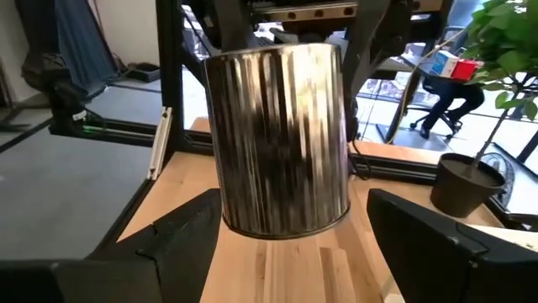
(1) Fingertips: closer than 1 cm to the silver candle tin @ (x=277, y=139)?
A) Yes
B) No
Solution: B
